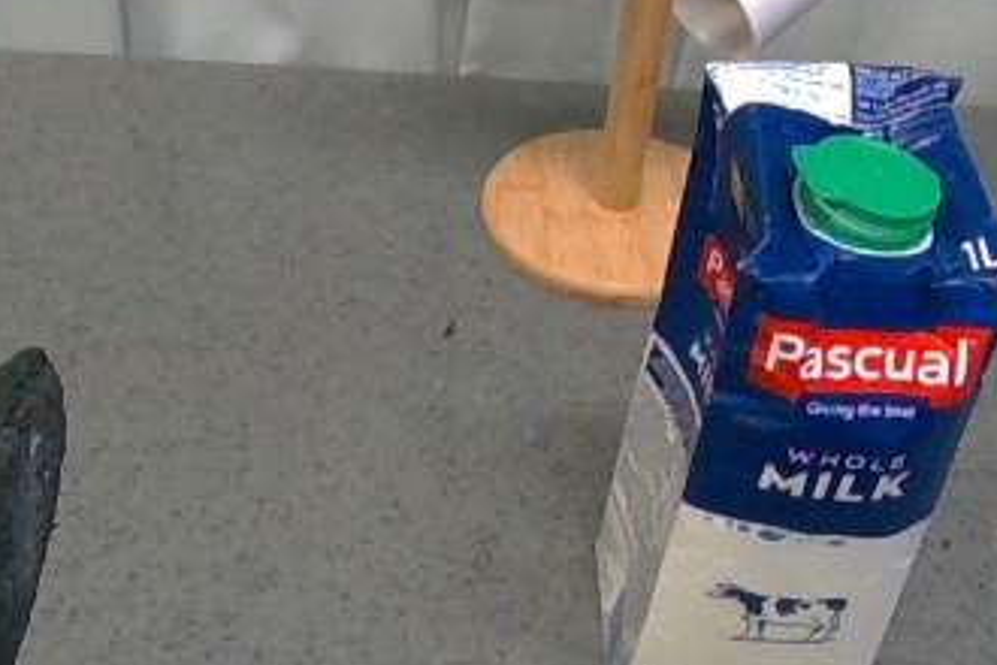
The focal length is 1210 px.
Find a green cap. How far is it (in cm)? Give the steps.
Location: (865, 194)
Endpoints: (799, 172), (933, 217)
Span in pixels = sqrt((933 - 799)^2 + (217 - 172)^2) = 141 px
Actual span: about 3.1 cm
Depth = focal length * actual span / span in pixels = 1210 * 3.1 / 141 = 26.6 cm
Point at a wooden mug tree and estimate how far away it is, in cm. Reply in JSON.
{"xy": [578, 204], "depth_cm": 58.5}
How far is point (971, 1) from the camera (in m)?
0.682
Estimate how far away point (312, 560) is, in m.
0.419
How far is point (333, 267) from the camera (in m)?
0.554
